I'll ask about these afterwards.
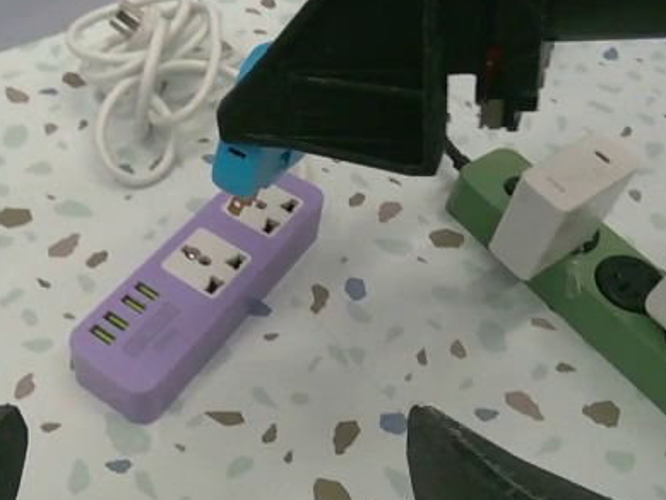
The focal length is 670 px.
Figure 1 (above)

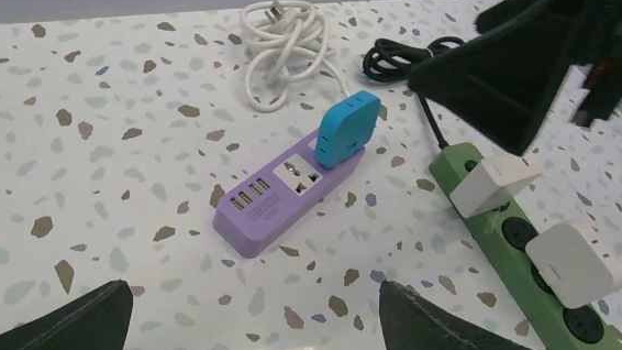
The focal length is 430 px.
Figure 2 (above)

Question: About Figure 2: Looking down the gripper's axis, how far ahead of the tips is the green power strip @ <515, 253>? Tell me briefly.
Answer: Roughly 15.2 cm.

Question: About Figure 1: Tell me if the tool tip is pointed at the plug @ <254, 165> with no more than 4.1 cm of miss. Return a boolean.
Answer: True

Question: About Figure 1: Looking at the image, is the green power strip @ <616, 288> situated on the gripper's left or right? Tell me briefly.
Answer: The green power strip @ <616, 288>? right.

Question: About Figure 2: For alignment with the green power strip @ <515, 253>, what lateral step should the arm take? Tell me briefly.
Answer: 22.6 cm right, more or less.

